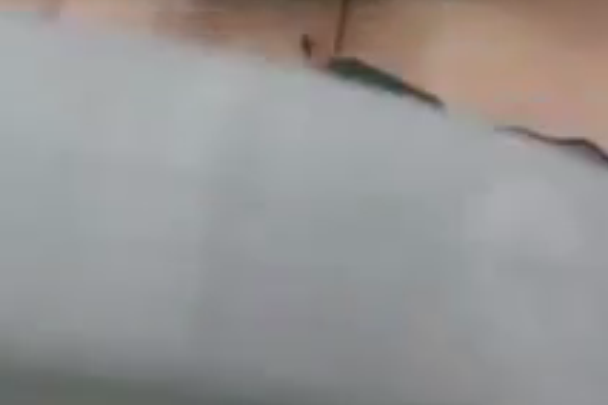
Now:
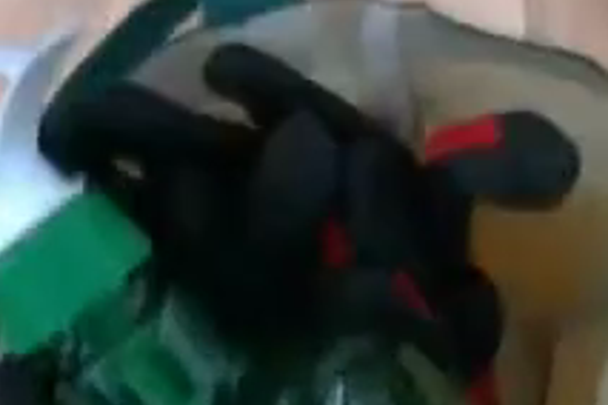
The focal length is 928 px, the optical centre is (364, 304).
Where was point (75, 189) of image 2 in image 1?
moved
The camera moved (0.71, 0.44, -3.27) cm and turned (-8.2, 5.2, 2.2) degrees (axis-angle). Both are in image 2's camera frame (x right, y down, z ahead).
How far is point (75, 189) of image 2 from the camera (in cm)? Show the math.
In image 1: it moved, so can't triangulate
Depth by eye: about 16.5 cm
